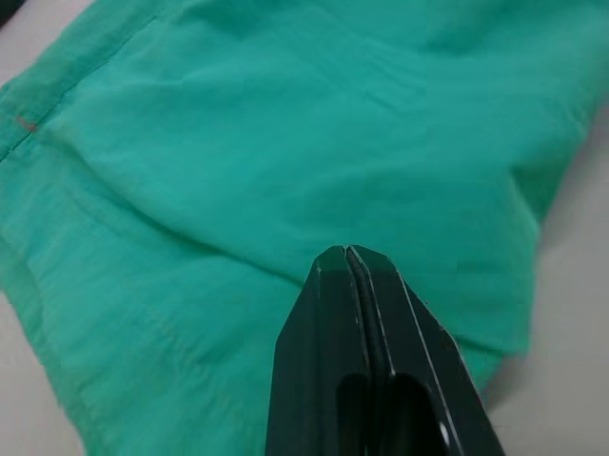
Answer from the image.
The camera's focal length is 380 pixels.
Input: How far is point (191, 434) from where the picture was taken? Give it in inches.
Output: 3.5 in or so.
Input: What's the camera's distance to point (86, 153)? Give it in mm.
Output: Close to 148 mm.
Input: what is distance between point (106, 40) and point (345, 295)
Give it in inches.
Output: 7.0 in or so.
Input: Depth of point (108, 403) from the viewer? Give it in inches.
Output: It's about 3.9 in away.
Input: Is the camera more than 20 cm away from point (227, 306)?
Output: no
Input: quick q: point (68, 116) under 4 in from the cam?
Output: no
